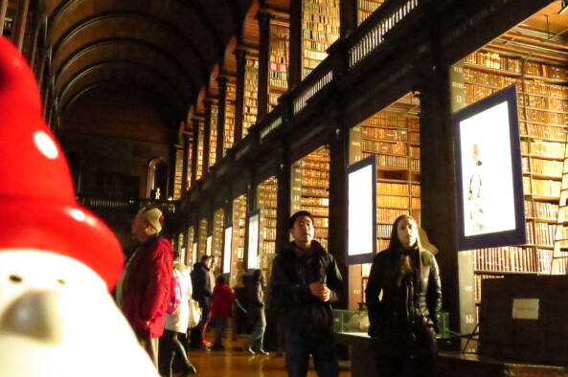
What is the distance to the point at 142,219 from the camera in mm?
2931

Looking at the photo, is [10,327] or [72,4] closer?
[10,327]

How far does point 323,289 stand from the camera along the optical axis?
2587 millimetres

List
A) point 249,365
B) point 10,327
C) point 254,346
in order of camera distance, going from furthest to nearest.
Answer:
point 254,346 → point 249,365 → point 10,327

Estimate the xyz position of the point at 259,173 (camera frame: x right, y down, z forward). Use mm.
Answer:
(-460, -275, 9905)

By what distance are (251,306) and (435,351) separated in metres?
4.52

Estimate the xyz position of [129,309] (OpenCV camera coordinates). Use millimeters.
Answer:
(-786, 617, 2734)

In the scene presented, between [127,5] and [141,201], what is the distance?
267 inches

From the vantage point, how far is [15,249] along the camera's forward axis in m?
0.52

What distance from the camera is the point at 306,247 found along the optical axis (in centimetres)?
278

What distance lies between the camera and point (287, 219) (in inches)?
317

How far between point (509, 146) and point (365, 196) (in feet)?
6.60

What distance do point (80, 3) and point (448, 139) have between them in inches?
498

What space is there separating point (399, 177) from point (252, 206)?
3557 millimetres

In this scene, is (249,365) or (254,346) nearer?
(249,365)

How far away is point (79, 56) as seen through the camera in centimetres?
1720

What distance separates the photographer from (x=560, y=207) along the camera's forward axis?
5828 mm

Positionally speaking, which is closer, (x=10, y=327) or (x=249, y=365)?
(x=10, y=327)

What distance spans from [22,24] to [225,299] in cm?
538

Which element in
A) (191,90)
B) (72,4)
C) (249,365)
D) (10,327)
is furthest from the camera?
(191,90)

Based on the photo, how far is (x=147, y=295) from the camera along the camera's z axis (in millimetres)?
2735

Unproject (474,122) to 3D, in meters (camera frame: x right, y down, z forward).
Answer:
(1.42, -0.49, 4.03)

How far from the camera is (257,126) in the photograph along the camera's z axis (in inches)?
384
